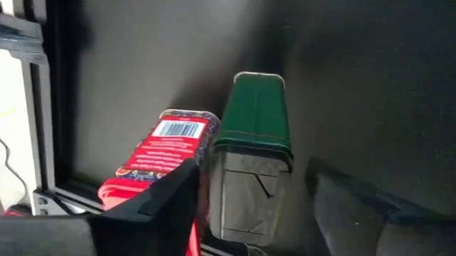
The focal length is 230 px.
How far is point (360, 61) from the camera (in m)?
0.143
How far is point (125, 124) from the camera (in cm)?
19.8
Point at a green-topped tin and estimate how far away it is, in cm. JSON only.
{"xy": [254, 156], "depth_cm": 8.8}
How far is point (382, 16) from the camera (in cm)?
12.9
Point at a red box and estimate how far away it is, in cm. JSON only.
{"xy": [167, 145], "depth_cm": 14.3}
